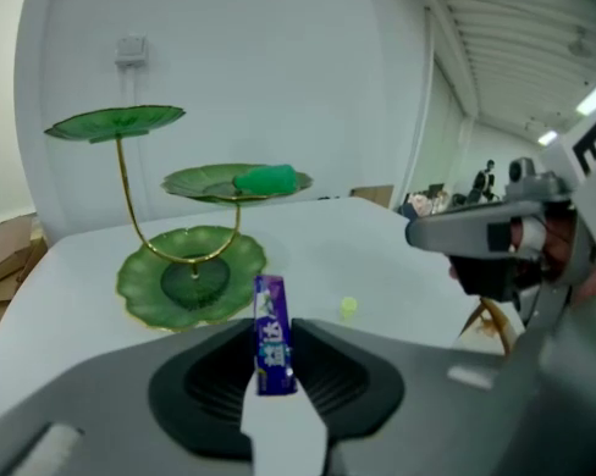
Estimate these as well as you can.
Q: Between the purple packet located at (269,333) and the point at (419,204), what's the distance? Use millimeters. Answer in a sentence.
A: The Euclidean distance from the purple packet located at (269,333) to the point at (419,204) measures 3273 millimeters.
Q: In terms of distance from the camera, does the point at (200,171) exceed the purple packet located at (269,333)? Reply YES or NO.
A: YES
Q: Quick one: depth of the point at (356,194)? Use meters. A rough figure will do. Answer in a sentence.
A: The distance from the camera to the point at (356,194) is 1.20 meters.
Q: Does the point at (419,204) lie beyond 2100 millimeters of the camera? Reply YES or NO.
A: YES
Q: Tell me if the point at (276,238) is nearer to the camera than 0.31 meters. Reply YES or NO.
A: NO
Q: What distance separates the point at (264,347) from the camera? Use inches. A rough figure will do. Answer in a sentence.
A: Seen from the camera, the point at (264,347) lies at a depth of 4 inches.
